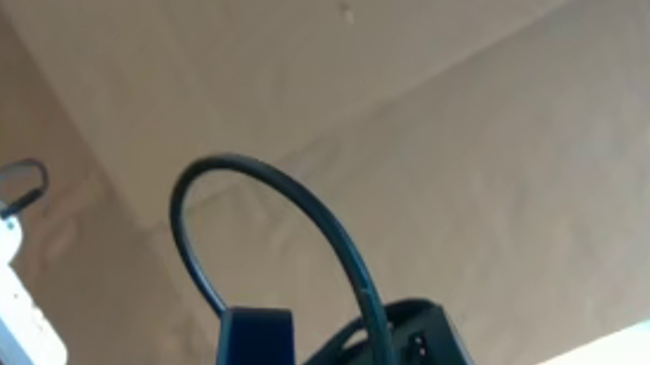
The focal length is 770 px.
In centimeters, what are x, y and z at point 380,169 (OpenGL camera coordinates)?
(6.5, 1.4, -95.6)

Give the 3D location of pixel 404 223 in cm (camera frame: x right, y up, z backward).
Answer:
(9.6, -5.3, -97.2)

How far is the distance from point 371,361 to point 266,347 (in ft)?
0.548

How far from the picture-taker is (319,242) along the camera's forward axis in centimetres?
97.6

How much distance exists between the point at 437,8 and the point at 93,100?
1.387 feet

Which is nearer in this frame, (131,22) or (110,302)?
(110,302)

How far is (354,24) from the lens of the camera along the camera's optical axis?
35.98 inches

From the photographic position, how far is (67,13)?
925mm

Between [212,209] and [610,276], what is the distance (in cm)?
49.9

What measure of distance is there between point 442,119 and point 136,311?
42.1 cm

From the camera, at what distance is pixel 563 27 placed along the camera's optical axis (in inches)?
35.66

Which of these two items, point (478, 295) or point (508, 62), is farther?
point (478, 295)

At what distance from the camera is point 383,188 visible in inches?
37.87

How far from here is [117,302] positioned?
82.0 cm

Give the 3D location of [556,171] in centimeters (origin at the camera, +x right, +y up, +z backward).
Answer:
(27.0, 1.0, -94.9)

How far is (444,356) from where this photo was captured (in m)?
0.249

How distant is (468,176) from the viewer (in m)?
0.955

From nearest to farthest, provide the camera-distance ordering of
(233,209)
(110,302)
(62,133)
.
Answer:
1. (110,302)
2. (62,133)
3. (233,209)

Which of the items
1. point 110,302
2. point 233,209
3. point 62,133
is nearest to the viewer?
point 110,302

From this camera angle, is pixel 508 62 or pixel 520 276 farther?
pixel 520 276

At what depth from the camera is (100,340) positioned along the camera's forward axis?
2.434 feet

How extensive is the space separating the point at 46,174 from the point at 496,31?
1.718 feet

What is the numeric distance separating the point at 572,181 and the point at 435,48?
0.228 meters
